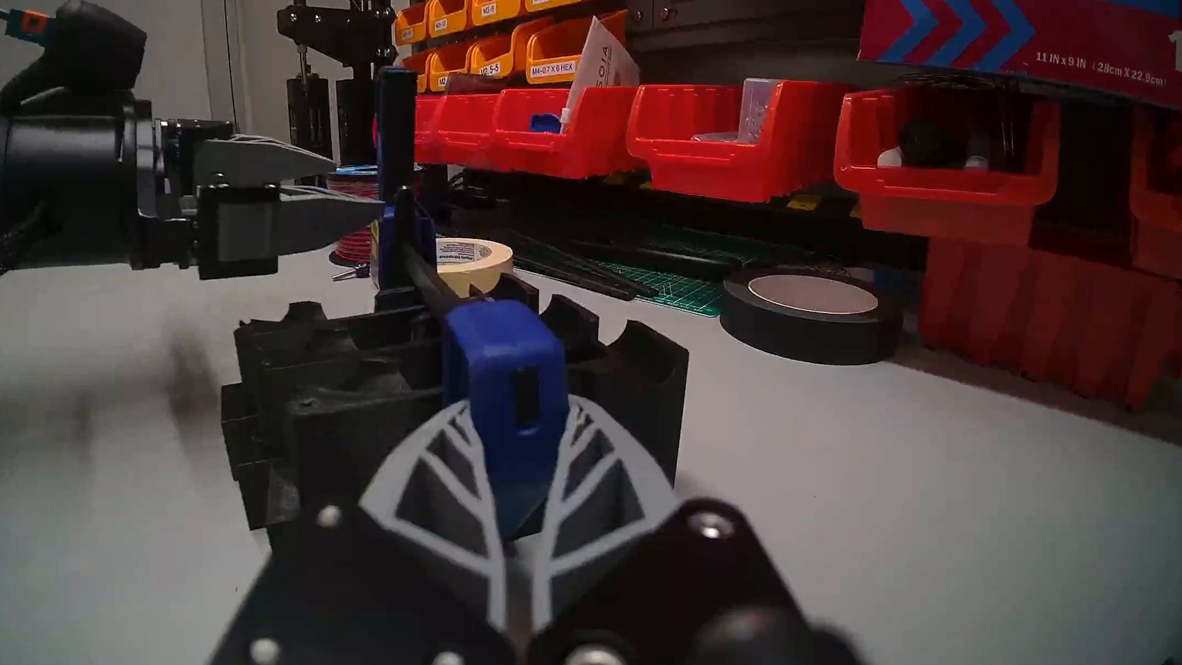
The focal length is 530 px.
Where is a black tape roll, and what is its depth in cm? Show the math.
Location: (775, 310)
Endpoints: (720, 300), (900, 330)
Size in the image = sqrt((900 - 720)^2 + (330 - 300)^2) = 182 px
True size: about 10.5 cm
Depth = focal length * true size / size in the image = 530 * 10.5 / 182 = 30.6 cm
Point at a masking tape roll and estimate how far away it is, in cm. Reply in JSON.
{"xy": [489, 257], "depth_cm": 42.4}
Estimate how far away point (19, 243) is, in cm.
17.0
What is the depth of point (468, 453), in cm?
9.6
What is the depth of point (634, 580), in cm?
6.5
